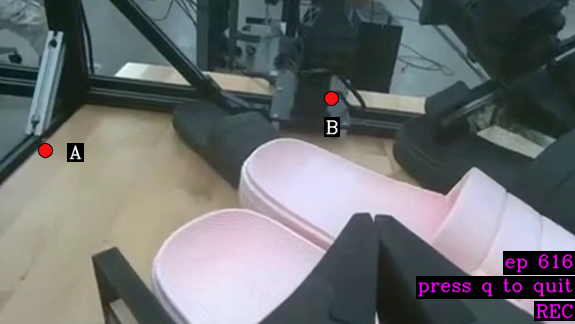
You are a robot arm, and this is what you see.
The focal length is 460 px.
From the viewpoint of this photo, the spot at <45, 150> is 24.4 in away.
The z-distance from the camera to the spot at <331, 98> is 29.3 in.
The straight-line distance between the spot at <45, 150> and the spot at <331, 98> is 16.3 in.
